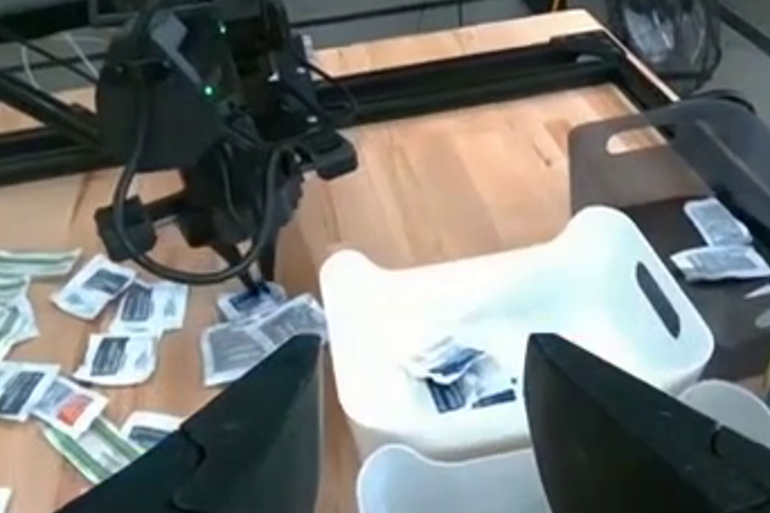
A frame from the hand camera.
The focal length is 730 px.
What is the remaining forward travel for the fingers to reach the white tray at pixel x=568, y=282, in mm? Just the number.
346

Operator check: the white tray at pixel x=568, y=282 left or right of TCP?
right

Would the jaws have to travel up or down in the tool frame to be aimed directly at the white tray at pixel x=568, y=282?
down

